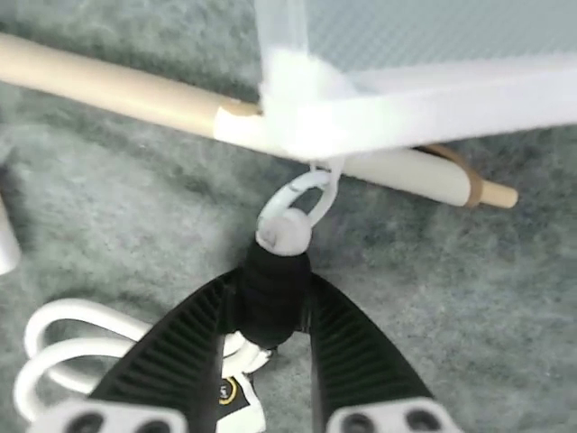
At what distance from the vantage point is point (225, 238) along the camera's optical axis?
4.89 inches

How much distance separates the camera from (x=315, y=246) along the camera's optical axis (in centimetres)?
12.3

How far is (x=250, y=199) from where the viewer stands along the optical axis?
0.12 meters

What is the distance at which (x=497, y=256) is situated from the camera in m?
0.12

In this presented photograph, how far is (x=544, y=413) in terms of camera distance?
14.4 cm

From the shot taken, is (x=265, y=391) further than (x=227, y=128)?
Yes

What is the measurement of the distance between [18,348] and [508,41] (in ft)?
0.59

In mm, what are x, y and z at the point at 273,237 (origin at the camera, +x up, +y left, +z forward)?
(-6, 6, 110)

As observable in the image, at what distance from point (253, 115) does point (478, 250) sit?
0.07 metres

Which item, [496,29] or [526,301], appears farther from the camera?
[526,301]

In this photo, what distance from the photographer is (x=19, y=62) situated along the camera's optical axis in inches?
3.86

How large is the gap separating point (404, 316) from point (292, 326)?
37mm

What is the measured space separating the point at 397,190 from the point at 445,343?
0.181 ft

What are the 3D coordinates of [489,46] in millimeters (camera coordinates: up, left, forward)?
(41, -46, 97)

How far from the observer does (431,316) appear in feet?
0.42

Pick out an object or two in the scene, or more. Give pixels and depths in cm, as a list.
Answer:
- beige pen [117, 90]: 9.9 cm

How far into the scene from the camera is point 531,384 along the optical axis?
139 millimetres

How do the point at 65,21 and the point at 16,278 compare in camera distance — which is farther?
the point at 16,278
